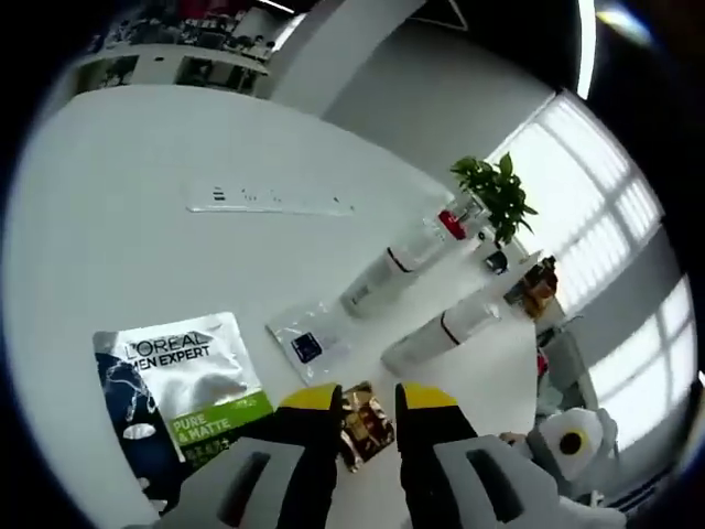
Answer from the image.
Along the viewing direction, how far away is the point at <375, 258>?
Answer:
Roughly 212 millimeters.
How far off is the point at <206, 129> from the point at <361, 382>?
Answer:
Roughly 275 millimeters.
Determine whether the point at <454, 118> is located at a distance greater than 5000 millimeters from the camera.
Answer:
No.
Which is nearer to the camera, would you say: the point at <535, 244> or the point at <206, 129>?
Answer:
The point at <206, 129>.
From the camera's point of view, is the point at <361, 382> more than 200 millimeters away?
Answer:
No.
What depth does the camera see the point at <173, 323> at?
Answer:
Roughly 73 millimeters.
